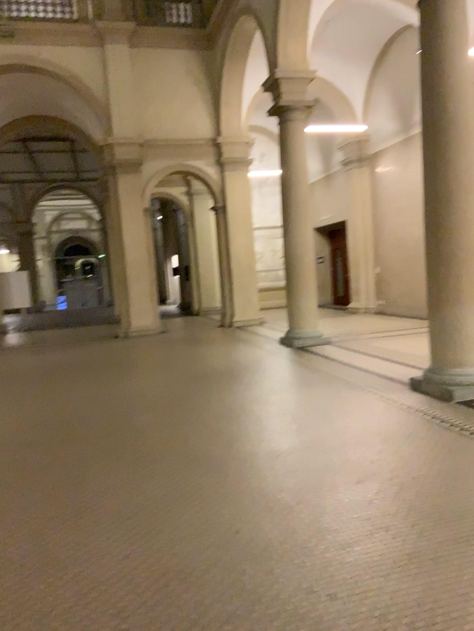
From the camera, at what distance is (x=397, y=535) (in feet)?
8.85

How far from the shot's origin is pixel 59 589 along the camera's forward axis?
241 cm

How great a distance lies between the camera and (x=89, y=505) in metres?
3.28

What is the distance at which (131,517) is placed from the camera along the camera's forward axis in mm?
3080

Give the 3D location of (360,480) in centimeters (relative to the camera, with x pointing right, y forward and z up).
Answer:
(80, 340, -111)

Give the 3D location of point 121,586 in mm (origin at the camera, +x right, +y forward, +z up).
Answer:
(-525, 2402, -1273)

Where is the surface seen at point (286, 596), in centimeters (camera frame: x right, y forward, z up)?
(22, 227, -124)

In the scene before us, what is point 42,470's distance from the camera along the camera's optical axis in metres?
3.92

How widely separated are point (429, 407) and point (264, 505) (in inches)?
94.0

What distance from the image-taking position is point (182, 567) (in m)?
2.54

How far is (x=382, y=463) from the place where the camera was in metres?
3.66

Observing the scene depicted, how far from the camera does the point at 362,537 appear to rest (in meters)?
2.70

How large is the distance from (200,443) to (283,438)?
69cm

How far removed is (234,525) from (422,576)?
3.34 ft

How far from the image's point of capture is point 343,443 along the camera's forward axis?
4105 millimetres
